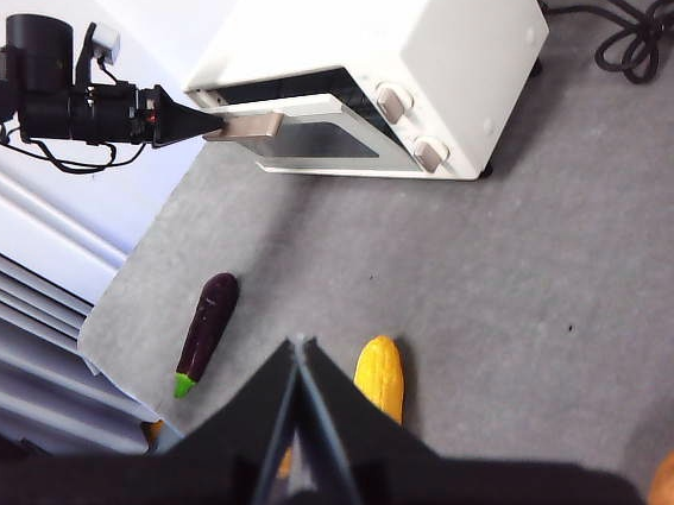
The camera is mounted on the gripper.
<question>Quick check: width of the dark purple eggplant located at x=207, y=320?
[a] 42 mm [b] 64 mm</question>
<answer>[a]</answer>
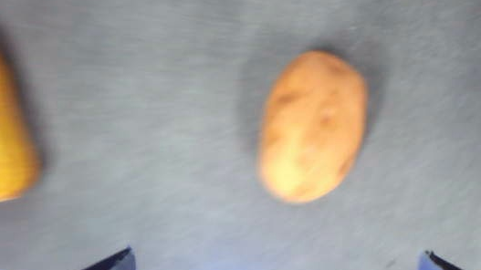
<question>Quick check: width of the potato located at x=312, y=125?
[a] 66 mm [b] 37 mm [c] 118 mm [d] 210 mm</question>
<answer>[a]</answer>
